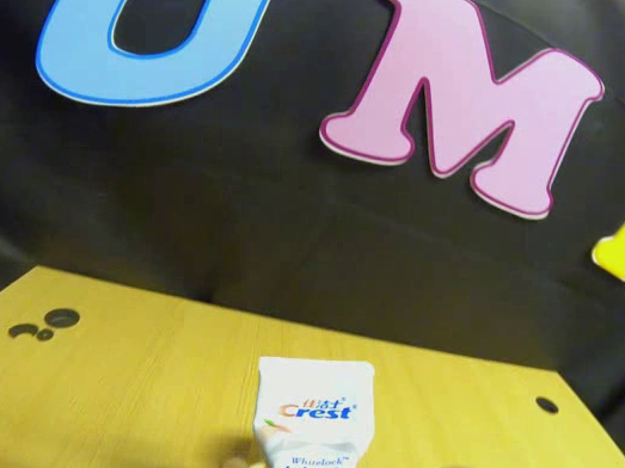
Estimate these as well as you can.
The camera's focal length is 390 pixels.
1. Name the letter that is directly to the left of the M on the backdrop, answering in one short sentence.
The letter U is directly to the left of the M.
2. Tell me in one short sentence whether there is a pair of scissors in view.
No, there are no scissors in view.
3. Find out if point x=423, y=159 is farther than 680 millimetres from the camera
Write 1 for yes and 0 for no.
0
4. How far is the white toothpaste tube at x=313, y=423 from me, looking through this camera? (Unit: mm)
Roughly 122 millimetres.
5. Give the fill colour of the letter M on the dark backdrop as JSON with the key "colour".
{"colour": "pink"}
